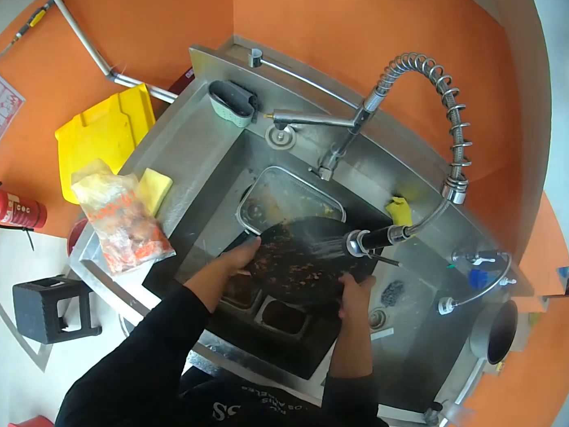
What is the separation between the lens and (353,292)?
0.47 metres

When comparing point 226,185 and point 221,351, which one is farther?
point 226,185

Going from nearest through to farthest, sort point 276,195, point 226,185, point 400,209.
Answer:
1. point 400,209
2. point 276,195
3. point 226,185

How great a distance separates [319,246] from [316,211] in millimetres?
195

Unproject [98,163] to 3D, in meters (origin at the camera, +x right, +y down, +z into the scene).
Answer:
(-0.460, -0.125, 0.487)

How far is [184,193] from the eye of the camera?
0.59m

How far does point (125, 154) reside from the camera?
701 mm

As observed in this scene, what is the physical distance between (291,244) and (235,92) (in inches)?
17.42

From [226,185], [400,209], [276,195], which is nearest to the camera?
[400,209]

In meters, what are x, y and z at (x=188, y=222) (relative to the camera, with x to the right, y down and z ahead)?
(-0.345, 0.035, 0.851)

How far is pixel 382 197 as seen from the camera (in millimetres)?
670

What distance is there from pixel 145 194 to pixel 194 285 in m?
0.27

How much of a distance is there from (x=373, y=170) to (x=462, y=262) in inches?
17.75

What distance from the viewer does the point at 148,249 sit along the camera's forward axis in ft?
1.70

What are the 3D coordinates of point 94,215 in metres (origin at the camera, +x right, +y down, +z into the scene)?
(-0.455, 0.009, 0.476)

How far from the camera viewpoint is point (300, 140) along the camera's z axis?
0.67 meters

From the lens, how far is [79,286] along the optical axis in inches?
37.31

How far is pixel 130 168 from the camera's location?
56.1cm

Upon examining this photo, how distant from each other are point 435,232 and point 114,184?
950 mm

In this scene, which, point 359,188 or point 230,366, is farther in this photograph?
point 359,188

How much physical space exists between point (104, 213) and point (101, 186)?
0.07m

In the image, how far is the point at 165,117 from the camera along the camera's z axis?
604mm

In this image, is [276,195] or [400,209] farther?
[276,195]
